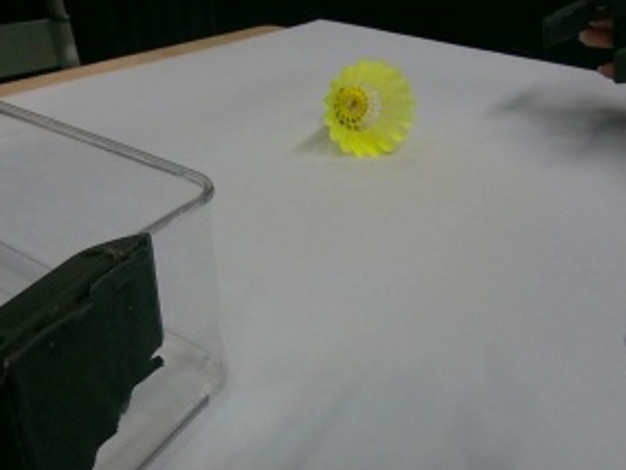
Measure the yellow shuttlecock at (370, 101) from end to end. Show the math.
Real size: about 6.3 cm
Edges: (370, 60), (370, 154)
Size in pixels = 154 - 60 = 94 px
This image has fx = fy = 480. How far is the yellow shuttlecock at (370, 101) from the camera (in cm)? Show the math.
Depth = focal length * real size / size in pixels = 480 * 6.3 / 94 = 32.2 cm
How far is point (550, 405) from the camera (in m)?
0.177
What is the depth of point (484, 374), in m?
0.186
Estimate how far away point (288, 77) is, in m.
0.467
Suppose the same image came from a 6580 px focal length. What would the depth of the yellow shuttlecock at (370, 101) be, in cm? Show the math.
Depth = focal length * real size / size in pixels = 6580 * 6.3 / 94 = 441.0 cm
